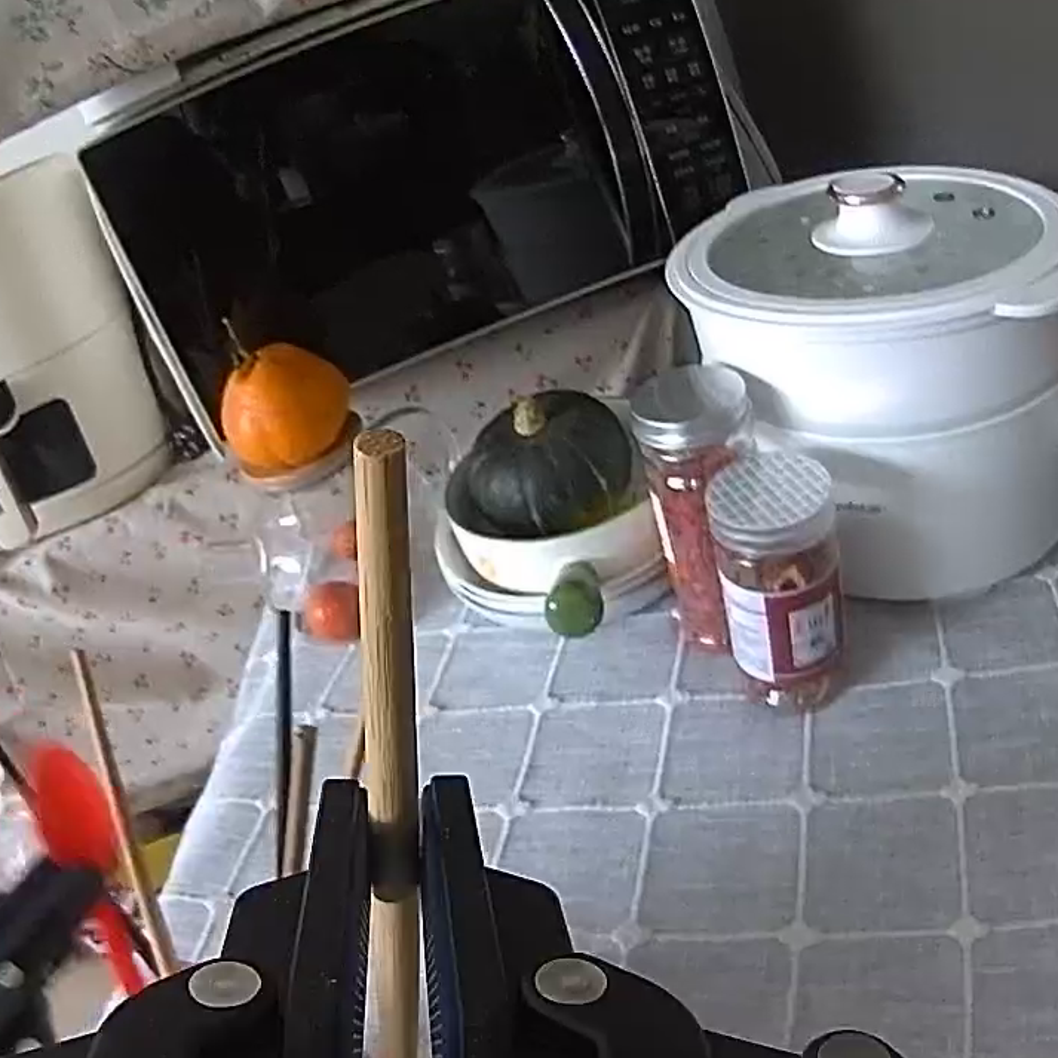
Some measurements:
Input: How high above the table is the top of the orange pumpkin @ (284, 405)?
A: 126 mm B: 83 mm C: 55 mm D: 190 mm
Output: D: 190 mm
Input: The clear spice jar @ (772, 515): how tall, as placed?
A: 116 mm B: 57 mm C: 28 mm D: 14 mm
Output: A: 116 mm
